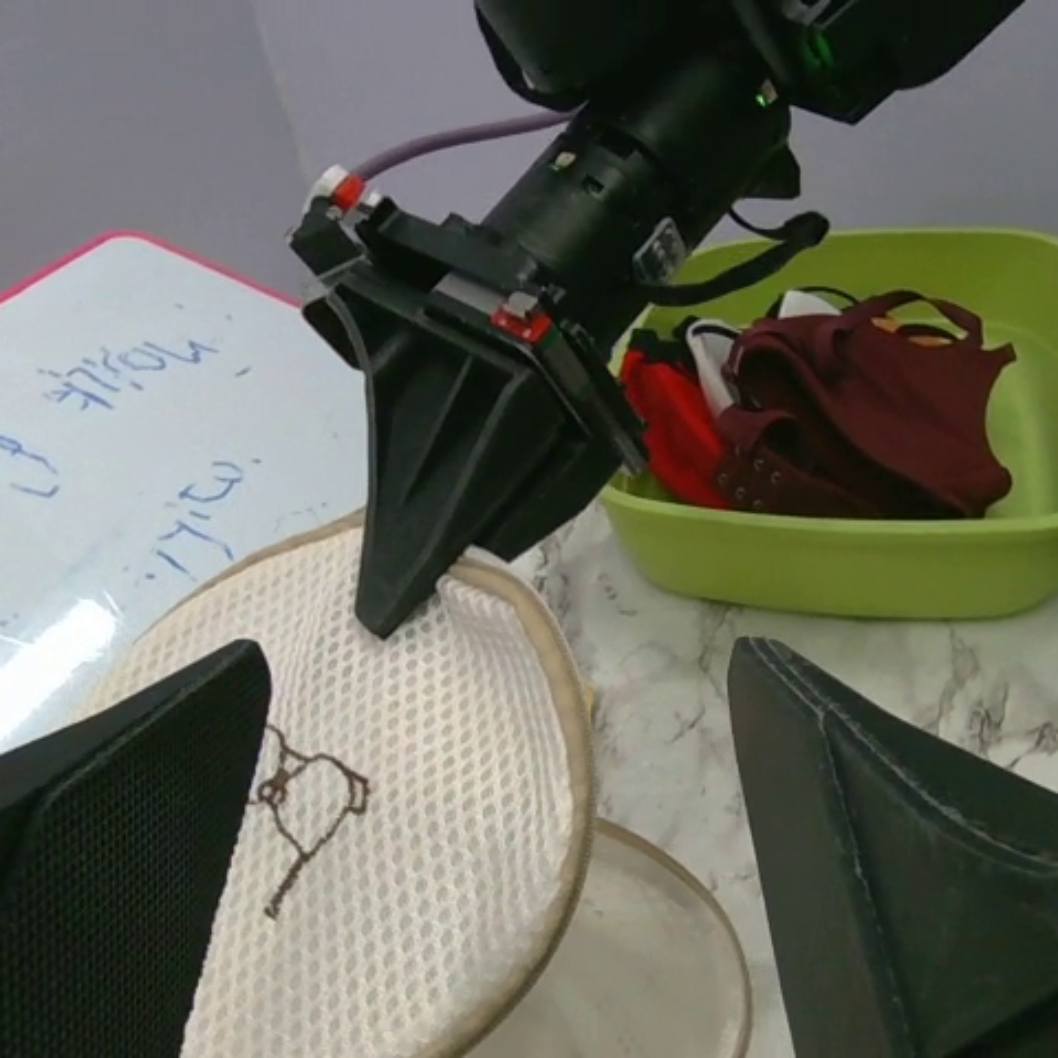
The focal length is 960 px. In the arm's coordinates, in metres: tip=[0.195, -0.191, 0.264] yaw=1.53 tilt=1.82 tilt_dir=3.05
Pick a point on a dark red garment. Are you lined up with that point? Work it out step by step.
Dark red garment: pixel (854, 428)
Where the gripper would land if lowered straight down: (574, 945)
Offset right in the image ≈ 0.150 m
Offset up in the image ≈ 0.331 m
Image right, in the arm's axes = (cos(yaw), sin(yaw)) = (cos(1.53), sin(1.53)) = (0.041, 0.999)
Image up, in the arm's axes = (-sin(yaw), cos(yaw)) = (-0.999, 0.041)
Move = offset right * image right + offset up * image up = 0.150 * (0.041, 0.999) + 0.331 * (-0.999, 0.041) = (-0.325, 0.163) m
Target = tip + move = (0.195, -0.191) + (-0.325, 0.163) = (-0.130, -0.028) m
Distance to move = sqrt((-0.325)^2 + 0.163^2) = 0.364 m
Lined up (within 0.02 m)? 0.364 >= 0.02, so no
